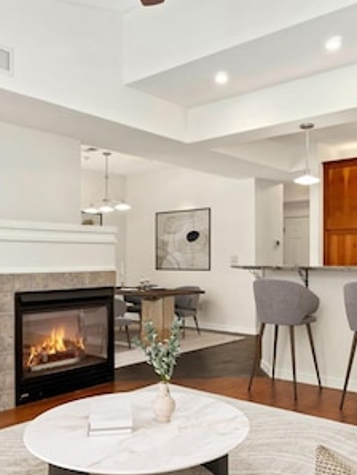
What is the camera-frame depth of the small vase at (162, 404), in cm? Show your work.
Edges: (163, 381), (163, 422)
True size parallel to the image plane ≈ 20.1 cm
Size in pixels = 422 - 381 = 41 px
Focal length ≈ 500 px
Depth = focal length · true size / size in pixels = 500 · 20.1 / 41 = 245.1 cm
